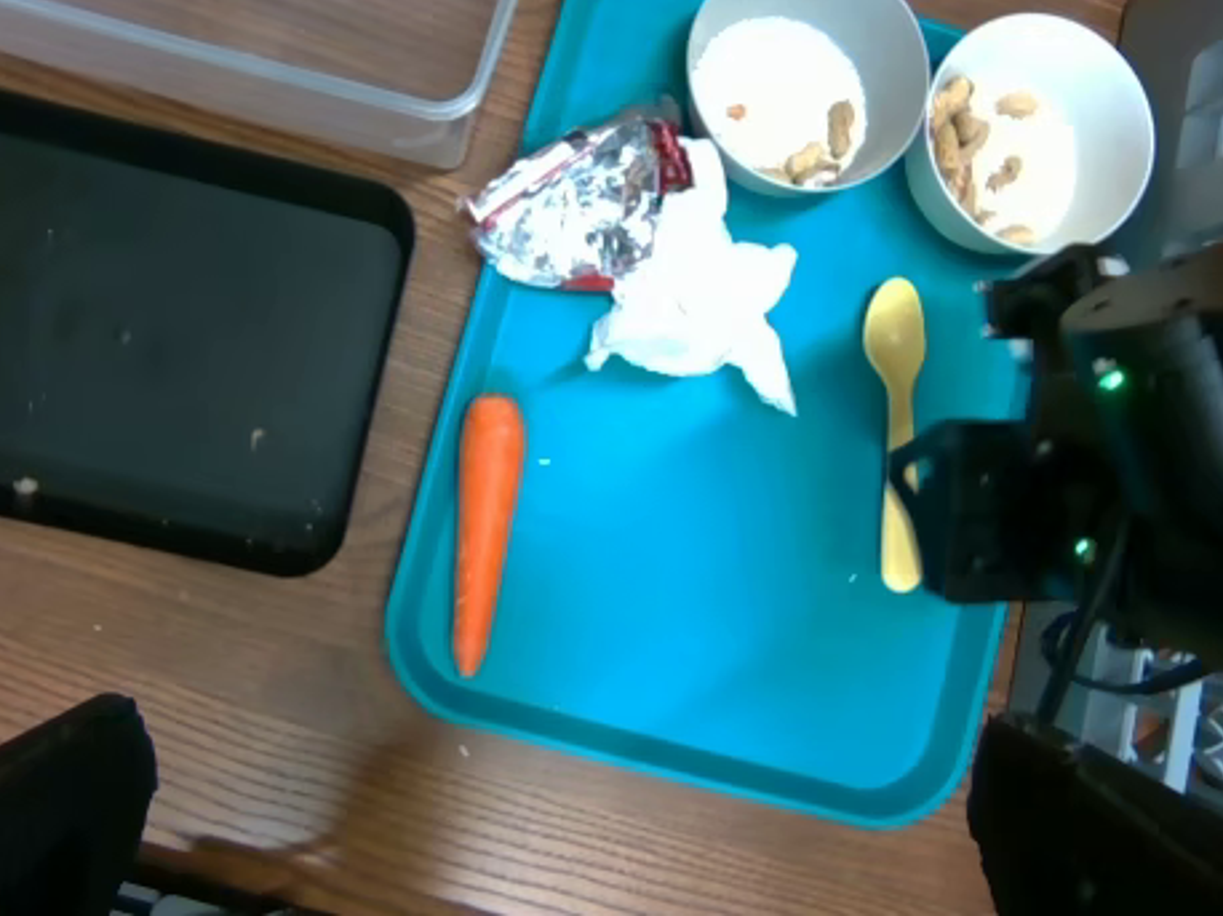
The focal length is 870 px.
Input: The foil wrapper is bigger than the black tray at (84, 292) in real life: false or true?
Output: False
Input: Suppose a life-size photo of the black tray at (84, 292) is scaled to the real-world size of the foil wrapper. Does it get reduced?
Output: Yes
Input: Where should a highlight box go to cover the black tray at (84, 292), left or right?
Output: Left
